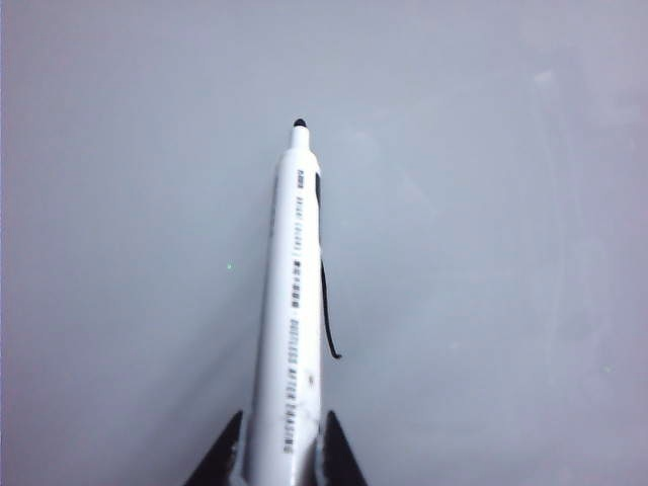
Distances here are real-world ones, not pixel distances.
Tell me the distance between point (211, 463) and point (286, 371).
=> 0.02 m
Checking: how far is point (299, 374) from my camera right now?
1. 0.09 m
2. 0.05 m
=> 1
Going by depth from the camera, is point (218, 466) the nearer one relative to the white marker pen near (292, 304)?
1. No
2. Yes
=> 2
I want to know how far point (286, 371) is from the camera.
1. 0.02 m
2. 0.05 m
3. 0.03 m
4. 0.09 m
=> 4
I want to know how far point (211, 463) is from the camera.
1. 0.13 m
2. 0.08 m
3. 0.05 m
=> 2
How far is point (218, 466) from point (299, 374)?
1. 0.06 m
2. 0.04 m
3. 0.01 m
4. 0.02 m
=> 4
